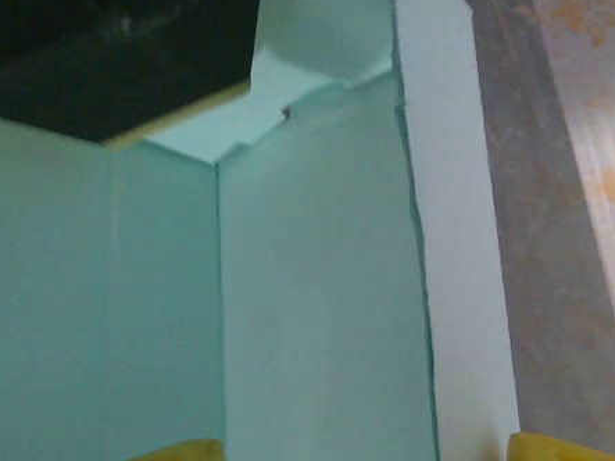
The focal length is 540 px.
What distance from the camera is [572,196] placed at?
0.414m

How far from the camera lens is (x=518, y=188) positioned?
352 millimetres

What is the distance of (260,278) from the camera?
178 mm

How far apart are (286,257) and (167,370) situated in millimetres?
51

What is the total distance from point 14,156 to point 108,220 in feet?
0.096

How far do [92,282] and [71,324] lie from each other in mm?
13

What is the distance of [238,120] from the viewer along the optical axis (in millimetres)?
171

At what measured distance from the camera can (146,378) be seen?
167mm

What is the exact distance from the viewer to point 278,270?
0.173 metres

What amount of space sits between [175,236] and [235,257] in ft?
0.067

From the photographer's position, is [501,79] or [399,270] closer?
[399,270]

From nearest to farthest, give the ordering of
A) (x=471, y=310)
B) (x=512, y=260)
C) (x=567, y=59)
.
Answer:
(x=471, y=310)
(x=512, y=260)
(x=567, y=59)

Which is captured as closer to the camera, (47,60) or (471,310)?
(47,60)

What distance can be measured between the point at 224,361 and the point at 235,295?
0.023 metres

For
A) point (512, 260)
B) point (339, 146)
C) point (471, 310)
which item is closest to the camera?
point (471, 310)

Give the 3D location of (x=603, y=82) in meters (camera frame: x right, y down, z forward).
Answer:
(0.219, -0.110, 0.386)

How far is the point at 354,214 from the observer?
155mm

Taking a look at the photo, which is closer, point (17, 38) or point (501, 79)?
point (17, 38)

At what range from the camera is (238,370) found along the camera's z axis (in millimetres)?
180

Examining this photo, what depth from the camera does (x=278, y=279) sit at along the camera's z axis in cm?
17.3

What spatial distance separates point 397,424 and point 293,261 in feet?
0.194

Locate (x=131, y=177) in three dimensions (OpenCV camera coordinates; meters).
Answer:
(-0.054, -0.016, 0.173)

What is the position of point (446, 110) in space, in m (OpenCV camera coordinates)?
(0.031, -0.027, 0.122)
